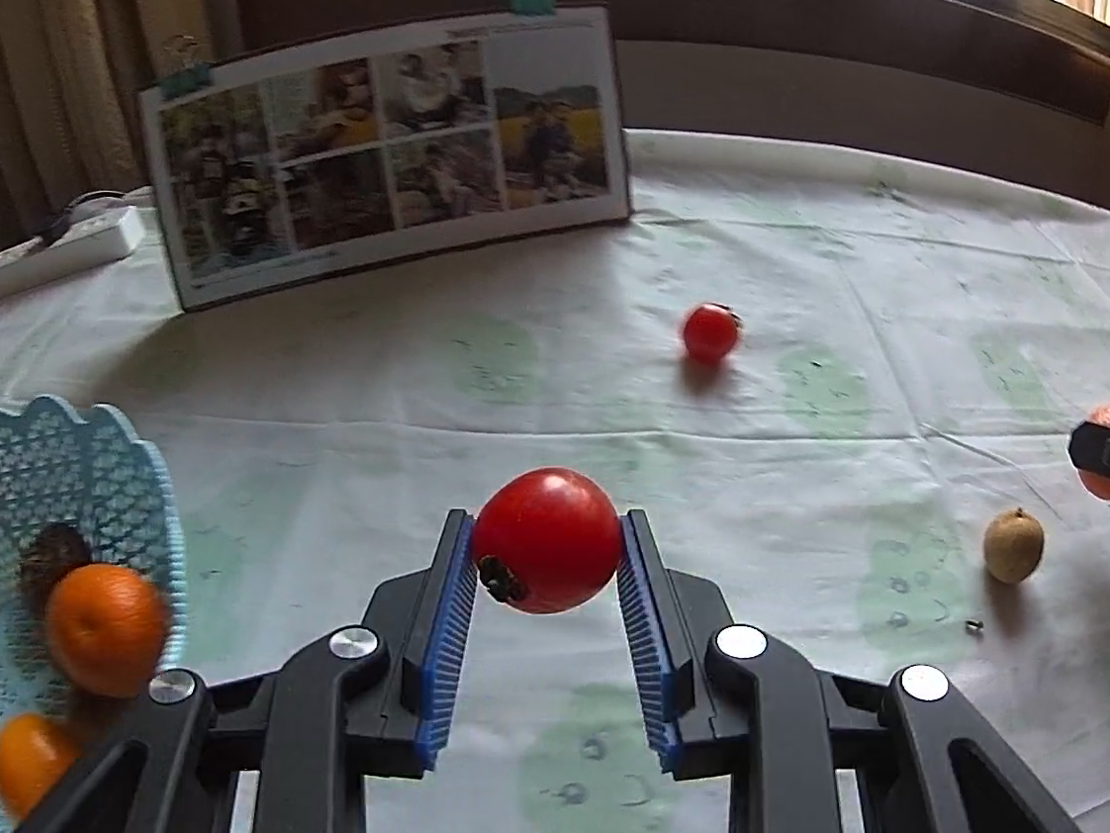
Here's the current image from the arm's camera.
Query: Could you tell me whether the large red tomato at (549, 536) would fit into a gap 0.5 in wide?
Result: no
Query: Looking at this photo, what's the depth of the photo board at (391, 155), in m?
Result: The camera is 0.332 m from the photo board at (391, 155).
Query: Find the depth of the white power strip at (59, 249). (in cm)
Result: The camera is 37.9 cm from the white power strip at (59, 249).
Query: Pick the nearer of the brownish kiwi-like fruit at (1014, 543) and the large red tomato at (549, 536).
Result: That's the large red tomato.
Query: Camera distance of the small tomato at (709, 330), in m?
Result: It's roughly 0.265 m from the lens.
